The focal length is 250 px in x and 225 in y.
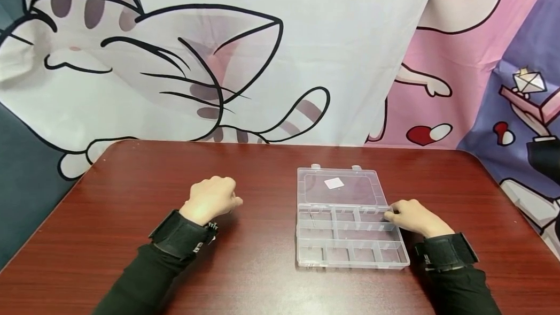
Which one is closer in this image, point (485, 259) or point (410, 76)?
point (485, 259)

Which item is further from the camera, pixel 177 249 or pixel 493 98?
pixel 493 98

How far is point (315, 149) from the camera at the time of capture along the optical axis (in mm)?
723

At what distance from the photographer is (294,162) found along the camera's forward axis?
68.3cm

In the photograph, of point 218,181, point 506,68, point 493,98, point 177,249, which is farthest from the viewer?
point 493,98

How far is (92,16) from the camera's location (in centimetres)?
49.7

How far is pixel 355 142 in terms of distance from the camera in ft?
2.297

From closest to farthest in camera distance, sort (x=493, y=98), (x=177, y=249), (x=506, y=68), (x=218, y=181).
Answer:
(x=177, y=249)
(x=218, y=181)
(x=506, y=68)
(x=493, y=98)

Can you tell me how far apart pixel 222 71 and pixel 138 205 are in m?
0.361

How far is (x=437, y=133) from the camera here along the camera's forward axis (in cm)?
66.3

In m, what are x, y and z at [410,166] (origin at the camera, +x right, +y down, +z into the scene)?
(0.363, 0.028, 0.690)

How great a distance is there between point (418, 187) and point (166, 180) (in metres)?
0.614

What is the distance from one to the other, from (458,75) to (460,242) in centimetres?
38.6

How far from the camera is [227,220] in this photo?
0.526 m

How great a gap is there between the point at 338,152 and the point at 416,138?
0.707 feet

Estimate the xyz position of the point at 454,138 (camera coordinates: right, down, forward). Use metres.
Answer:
(0.475, -0.057, 0.671)

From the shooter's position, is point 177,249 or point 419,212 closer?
point 177,249

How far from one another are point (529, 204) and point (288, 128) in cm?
57.0

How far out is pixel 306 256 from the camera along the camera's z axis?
1.527 feet

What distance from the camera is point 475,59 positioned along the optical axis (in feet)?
1.590

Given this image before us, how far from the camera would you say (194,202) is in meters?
0.393

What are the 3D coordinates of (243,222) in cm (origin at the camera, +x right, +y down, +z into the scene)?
(-7.4, 14.6, 52.3)

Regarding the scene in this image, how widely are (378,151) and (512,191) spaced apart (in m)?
0.323
